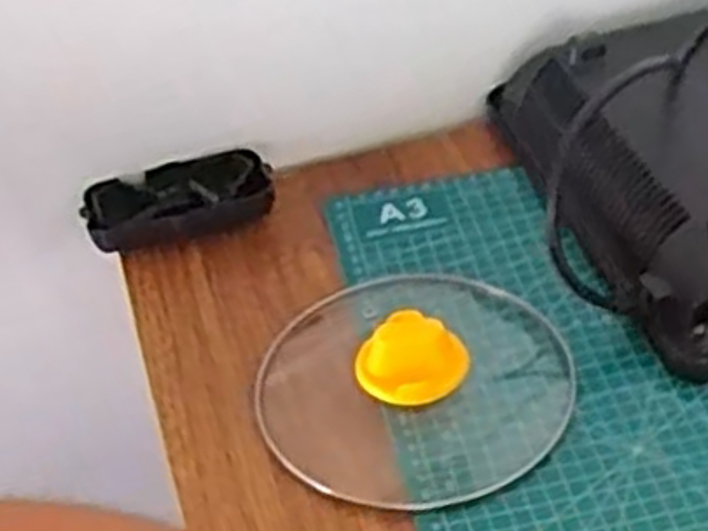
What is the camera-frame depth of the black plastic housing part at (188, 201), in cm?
67.9
